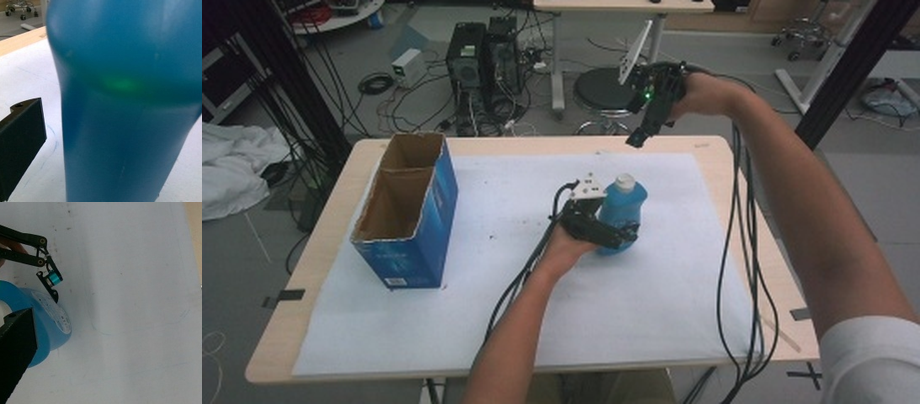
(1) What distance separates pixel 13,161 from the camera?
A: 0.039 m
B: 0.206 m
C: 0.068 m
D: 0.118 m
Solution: C
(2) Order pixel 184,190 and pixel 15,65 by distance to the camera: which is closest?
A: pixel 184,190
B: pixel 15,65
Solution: A
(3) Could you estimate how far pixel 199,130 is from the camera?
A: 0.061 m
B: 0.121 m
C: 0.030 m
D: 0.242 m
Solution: D
